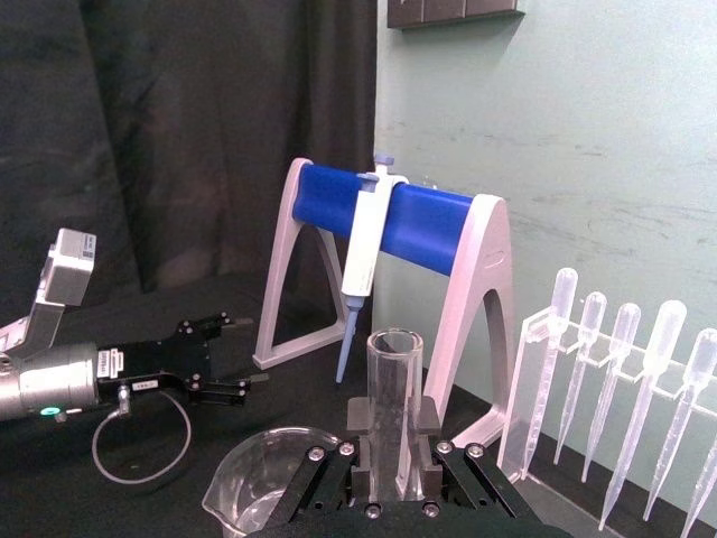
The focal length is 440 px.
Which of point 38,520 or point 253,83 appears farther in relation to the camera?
point 253,83

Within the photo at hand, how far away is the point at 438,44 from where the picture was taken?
80.6cm

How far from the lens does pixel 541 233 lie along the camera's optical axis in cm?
75.4

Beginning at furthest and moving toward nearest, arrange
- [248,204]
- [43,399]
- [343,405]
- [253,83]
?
[248,204], [253,83], [343,405], [43,399]

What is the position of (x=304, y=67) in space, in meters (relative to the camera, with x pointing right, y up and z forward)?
(-0.101, 0.382, 0.830)

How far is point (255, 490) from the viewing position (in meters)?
0.332

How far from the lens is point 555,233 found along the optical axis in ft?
2.417

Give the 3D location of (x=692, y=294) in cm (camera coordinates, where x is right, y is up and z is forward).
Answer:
(47.0, -3.4, 61.3)

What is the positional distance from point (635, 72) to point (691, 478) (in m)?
0.609

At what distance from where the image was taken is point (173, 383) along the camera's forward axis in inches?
16.34

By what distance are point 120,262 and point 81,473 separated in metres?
0.427

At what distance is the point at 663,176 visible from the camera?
1.961 feet

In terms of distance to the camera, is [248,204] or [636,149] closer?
[636,149]

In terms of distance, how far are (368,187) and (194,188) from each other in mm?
518

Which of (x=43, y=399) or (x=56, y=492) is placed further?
(x=56, y=492)

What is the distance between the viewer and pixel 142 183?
0.756m

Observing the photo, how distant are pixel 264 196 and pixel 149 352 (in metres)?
0.521

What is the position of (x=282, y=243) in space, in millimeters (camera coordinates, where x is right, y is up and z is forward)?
(-96, 34, 570)

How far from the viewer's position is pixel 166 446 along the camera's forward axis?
466 mm

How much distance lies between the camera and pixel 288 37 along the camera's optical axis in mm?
798

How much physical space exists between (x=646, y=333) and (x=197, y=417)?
65.3cm

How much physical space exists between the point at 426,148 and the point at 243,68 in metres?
0.375

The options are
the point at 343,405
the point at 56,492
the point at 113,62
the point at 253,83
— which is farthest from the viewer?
the point at 253,83
